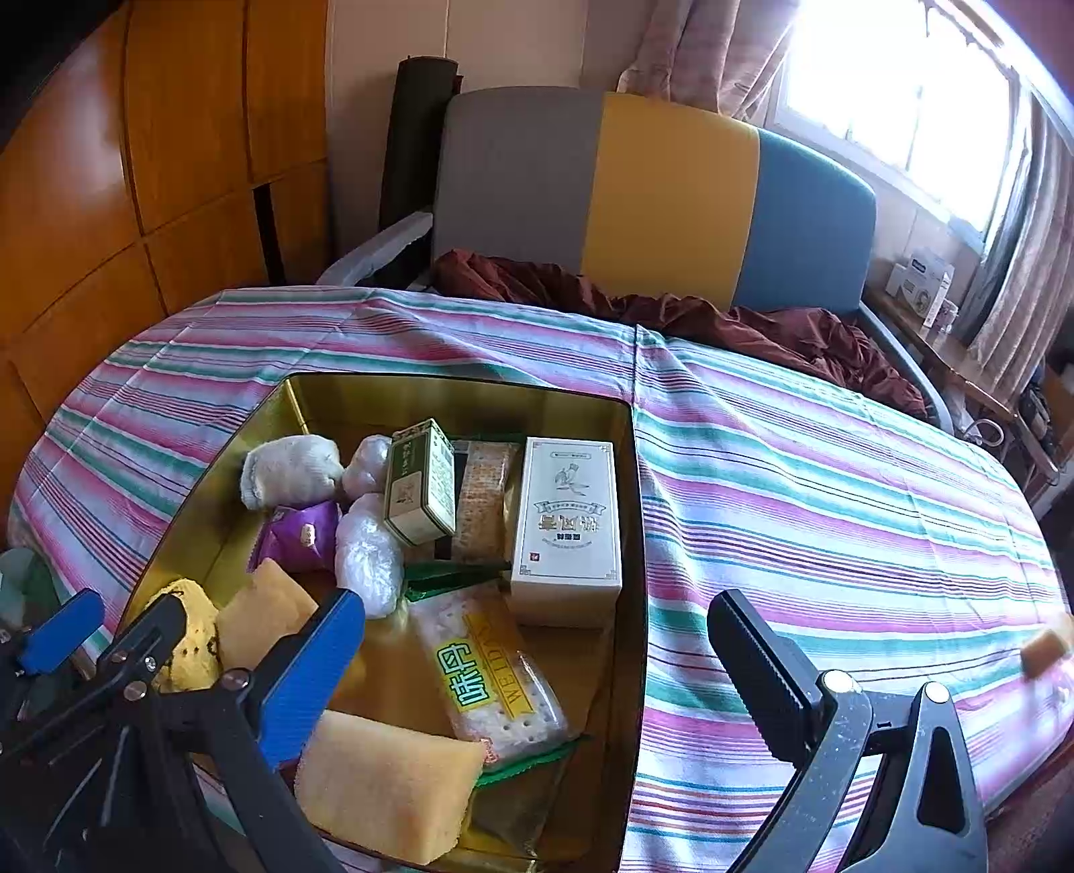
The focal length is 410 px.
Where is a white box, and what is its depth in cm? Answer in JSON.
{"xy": [564, 568], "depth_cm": 18.6}
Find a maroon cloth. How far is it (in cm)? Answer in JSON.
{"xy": [818, 344], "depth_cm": 53.5}
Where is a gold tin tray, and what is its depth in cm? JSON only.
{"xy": [557, 816], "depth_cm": 14.6}
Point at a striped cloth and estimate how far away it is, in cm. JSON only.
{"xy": [881, 540], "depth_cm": 27.5}
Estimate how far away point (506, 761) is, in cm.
14.7
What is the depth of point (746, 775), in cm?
15.5
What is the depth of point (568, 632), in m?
0.21
